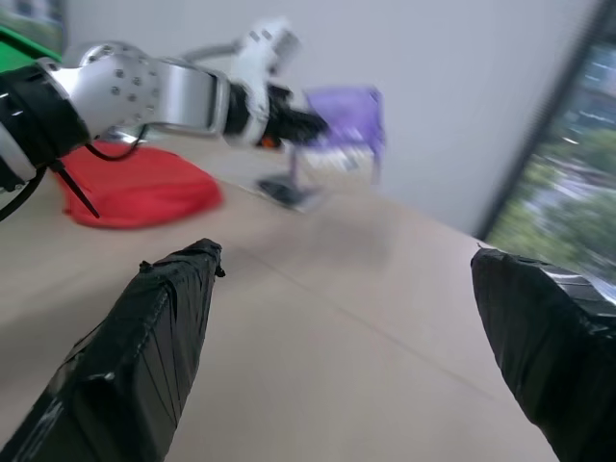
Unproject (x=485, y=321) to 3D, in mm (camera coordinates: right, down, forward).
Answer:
(47, 23, 96)

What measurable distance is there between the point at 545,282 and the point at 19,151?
0.900 feet

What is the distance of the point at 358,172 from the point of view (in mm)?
428

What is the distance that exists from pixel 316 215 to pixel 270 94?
0.912 feet

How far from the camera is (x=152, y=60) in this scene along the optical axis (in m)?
0.272

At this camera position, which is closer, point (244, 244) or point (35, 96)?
point (35, 96)

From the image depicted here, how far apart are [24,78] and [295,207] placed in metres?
0.404

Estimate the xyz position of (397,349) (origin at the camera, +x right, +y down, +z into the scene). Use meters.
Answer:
(0.096, 0.120, 0.385)

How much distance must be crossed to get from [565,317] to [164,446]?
0.247 feet

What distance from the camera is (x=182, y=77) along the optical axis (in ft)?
0.944

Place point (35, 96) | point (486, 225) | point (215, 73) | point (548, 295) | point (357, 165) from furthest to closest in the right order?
point (486, 225) → point (357, 165) → point (215, 73) → point (35, 96) → point (548, 295)

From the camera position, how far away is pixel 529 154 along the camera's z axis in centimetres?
80.1

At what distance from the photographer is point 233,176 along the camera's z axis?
26.03 inches

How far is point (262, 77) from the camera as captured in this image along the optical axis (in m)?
0.342

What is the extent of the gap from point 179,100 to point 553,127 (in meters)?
0.867

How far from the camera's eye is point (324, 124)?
41.4 centimetres

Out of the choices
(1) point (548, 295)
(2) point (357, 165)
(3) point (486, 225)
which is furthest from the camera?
(3) point (486, 225)

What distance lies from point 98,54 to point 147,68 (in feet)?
0.105

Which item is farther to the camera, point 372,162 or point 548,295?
point 372,162

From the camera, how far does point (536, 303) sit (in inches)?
2.80

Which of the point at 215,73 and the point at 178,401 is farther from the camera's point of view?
the point at 215,73

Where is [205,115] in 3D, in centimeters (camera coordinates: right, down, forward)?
(-8.1, -9.7, 31.2)

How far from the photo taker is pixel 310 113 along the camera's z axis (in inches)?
15.88
